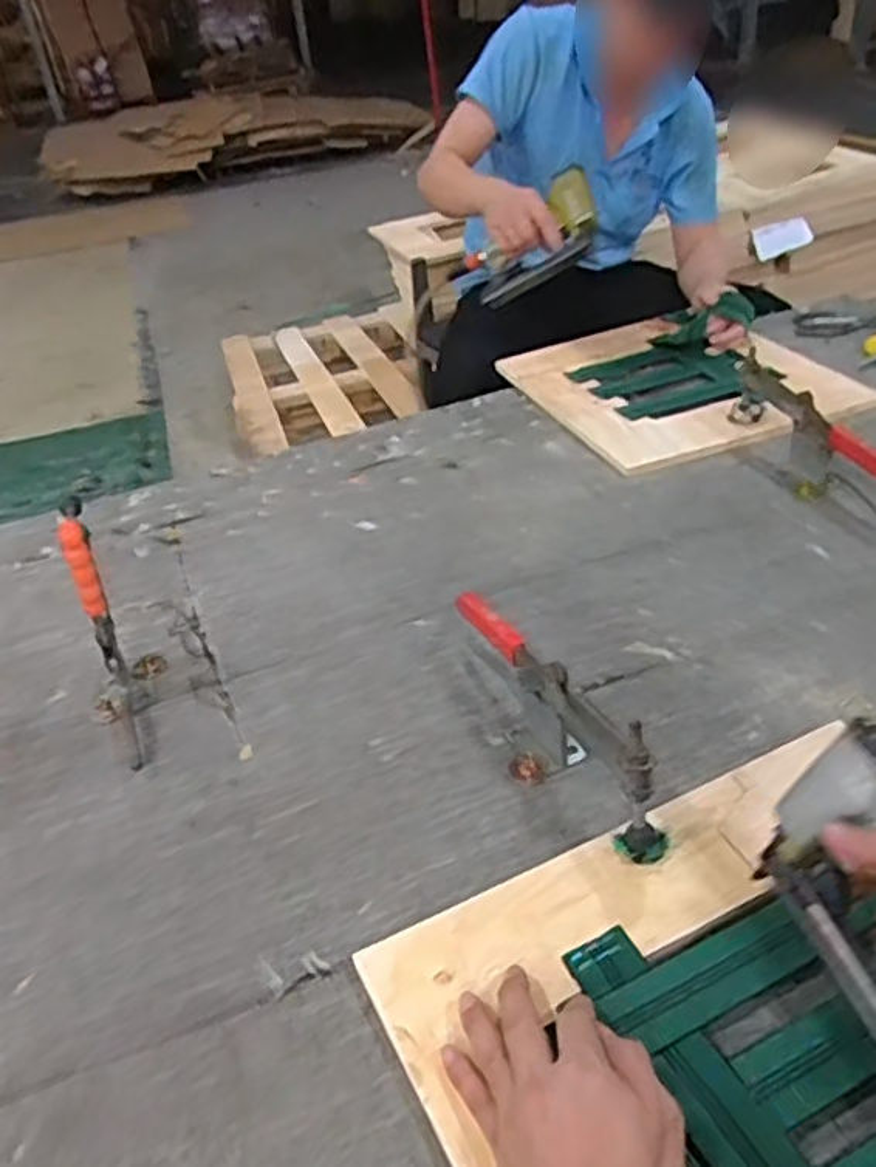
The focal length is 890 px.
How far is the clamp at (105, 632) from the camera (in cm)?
82.4
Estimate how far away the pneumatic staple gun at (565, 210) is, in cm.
131.9
